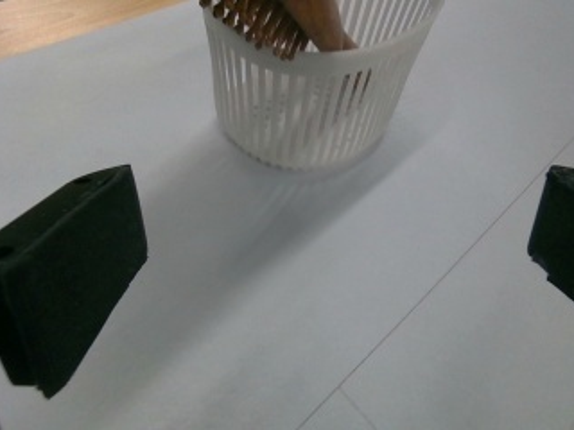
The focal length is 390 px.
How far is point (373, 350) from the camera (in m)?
0.20
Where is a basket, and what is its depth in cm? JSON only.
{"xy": [305, 108], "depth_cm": 19.6}
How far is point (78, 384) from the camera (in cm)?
16.8
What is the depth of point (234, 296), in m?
0.20
